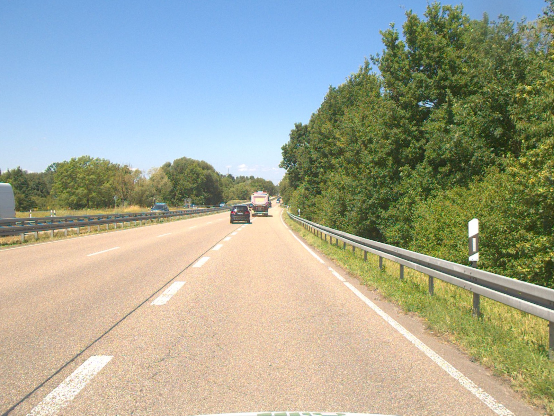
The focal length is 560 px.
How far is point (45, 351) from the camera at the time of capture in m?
5.98

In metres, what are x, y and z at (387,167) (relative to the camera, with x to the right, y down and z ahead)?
(4.44, -1.56, 22.52)

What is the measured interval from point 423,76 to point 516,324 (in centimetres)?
1890

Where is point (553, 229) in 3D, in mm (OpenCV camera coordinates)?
(4883, 365, 9926)

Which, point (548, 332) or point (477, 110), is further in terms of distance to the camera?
point (477, 110)

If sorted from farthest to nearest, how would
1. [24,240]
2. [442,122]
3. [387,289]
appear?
[24,240]
[442,122]
[387,289]

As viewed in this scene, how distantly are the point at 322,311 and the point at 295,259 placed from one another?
342 inches

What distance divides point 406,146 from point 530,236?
1557cm

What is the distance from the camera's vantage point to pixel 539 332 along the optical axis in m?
6.49

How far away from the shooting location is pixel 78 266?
14.8 m

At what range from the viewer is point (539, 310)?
6.25m

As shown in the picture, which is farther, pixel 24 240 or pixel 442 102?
pixel 24 240

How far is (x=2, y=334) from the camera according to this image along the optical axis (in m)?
6.75

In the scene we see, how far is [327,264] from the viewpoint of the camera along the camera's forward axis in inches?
622

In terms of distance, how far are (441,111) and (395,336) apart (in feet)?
47.0

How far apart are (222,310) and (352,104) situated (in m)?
30.5

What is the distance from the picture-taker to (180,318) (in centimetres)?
793

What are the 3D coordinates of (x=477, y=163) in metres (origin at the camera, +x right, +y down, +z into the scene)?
(5.89, -1.25, 16.49)

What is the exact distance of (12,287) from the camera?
35.7 ft

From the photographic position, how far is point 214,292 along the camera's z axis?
10.3m

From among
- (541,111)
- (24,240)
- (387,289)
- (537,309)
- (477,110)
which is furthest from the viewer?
(24,240)

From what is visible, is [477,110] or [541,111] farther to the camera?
[477,110]

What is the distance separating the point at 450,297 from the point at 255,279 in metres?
4.46
